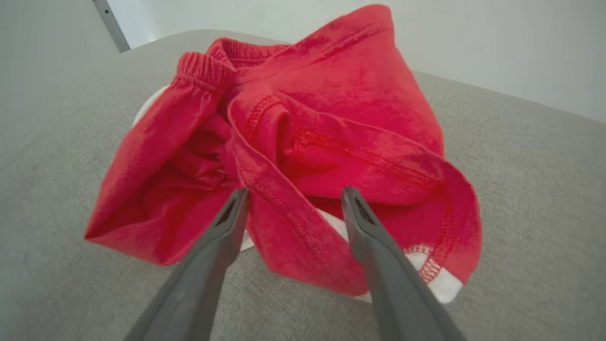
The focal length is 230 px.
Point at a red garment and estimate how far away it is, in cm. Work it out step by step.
Position in the image: (299, 120)
Endpoints: (103, 181), (441, 141)
Apparent size = sqrt((441 - 103)^2 + (181 - 141)^2) = 340 px
True size: about 18.4 cm
Distance = focal length * true size / apparent size = 230 * 18.4 / 340 = 12.4 cm
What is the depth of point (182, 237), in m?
0.142
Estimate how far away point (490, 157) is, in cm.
17.3
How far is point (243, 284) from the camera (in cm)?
12.6
